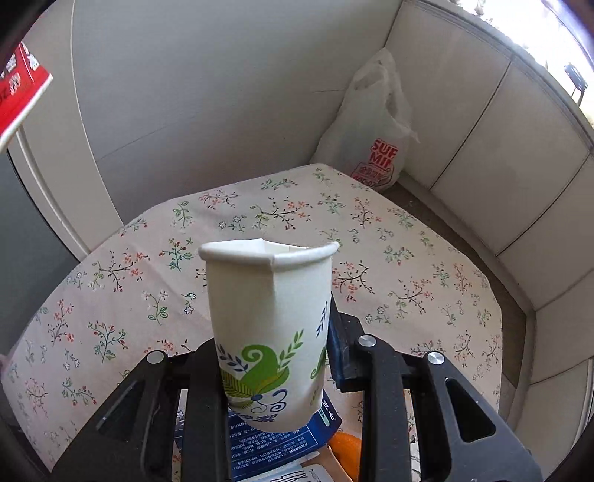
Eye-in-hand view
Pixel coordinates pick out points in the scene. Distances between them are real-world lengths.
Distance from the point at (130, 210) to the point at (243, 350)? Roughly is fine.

About 42 centimetres.

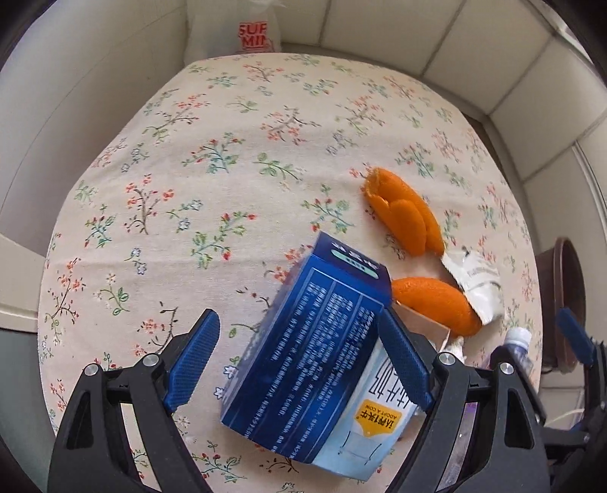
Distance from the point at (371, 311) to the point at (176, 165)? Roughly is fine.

About 19 centimetres.

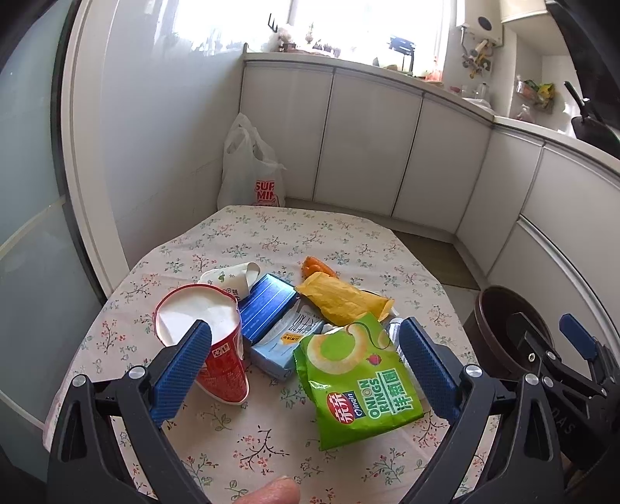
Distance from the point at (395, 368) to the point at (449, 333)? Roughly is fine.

About 21 centimetres.

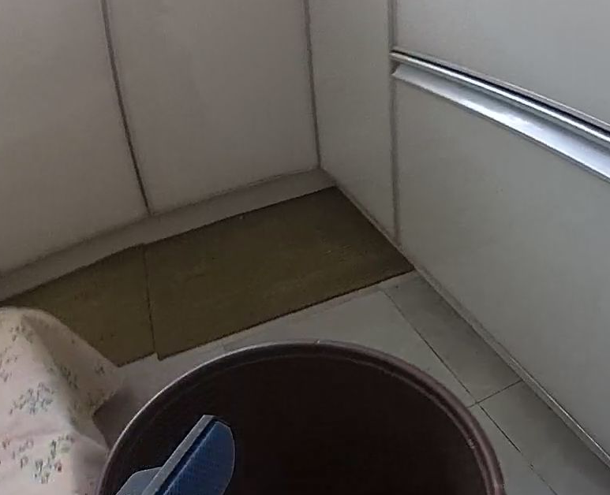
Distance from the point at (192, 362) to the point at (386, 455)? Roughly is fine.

About 48 centimetres.

